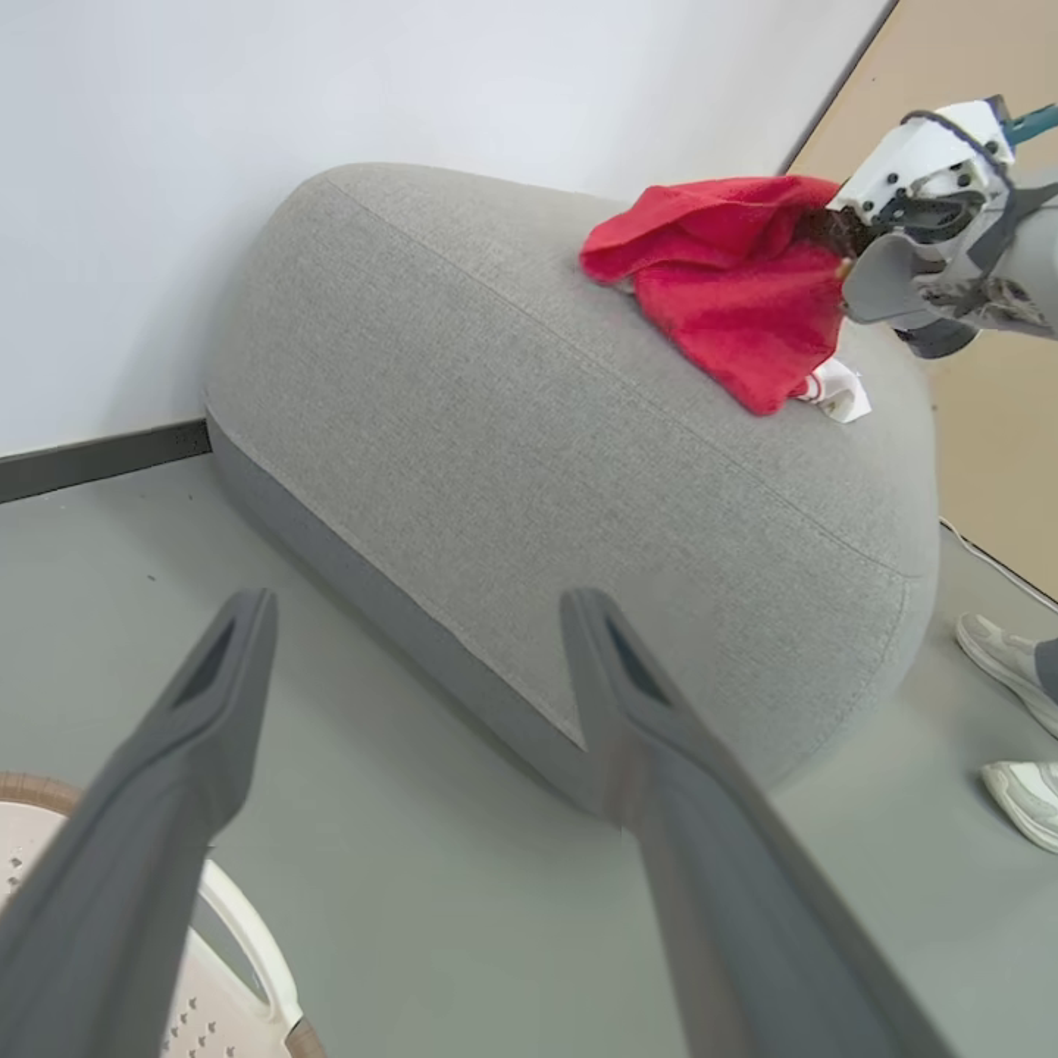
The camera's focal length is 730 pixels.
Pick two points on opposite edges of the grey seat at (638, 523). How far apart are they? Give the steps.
Real span ≈ 53.7 cm
Opposite edges: (217, 313), (911, 660)
Apparent span = sqrt((911 - 217)^2 + (660 - 313)^2) = 776 px
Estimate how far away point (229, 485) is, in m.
0.683
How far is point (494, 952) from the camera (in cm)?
47.5
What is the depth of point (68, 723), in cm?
47.3
